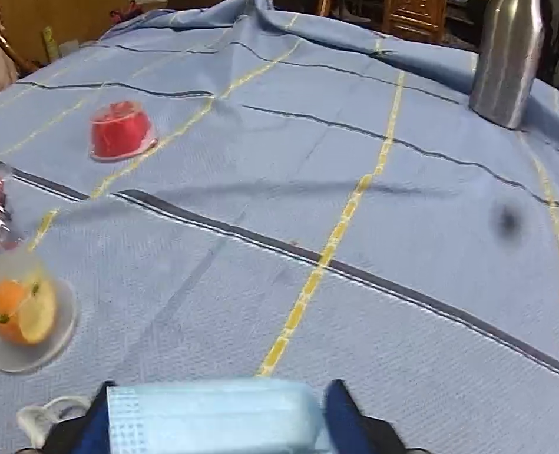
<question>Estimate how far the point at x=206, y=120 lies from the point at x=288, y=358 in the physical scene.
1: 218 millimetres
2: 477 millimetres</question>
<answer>1</answer>
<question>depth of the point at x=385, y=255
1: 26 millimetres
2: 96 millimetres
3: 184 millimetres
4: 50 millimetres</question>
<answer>3</answer>
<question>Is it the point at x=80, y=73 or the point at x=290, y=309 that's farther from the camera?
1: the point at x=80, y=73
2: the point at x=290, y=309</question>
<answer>1</answer>
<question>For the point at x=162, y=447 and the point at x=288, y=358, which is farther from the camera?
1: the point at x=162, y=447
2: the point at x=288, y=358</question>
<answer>2</answer>
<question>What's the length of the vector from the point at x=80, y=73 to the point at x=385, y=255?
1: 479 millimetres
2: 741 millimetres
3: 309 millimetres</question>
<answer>1</answer>
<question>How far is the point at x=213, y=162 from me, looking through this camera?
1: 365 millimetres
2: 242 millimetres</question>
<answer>2</answer>
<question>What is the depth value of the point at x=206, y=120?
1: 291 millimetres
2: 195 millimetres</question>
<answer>1</answer>
